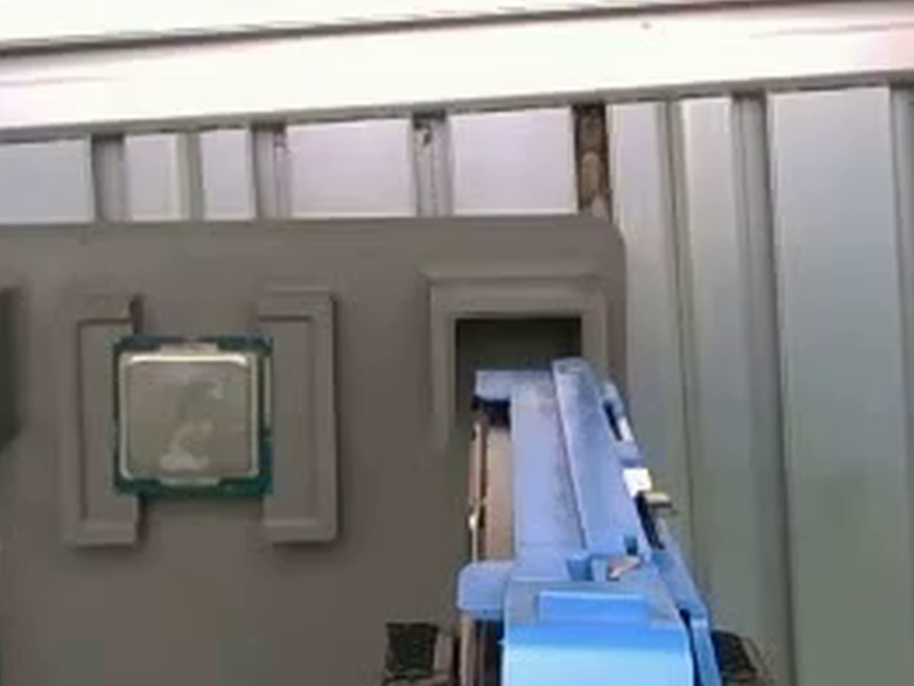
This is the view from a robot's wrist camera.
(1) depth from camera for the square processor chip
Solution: 32.5 cm
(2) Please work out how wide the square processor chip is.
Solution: 3.6 cm
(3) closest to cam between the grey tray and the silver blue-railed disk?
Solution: The silver blue-railed disk
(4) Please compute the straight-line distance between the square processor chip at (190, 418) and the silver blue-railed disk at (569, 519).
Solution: 17.5 cm
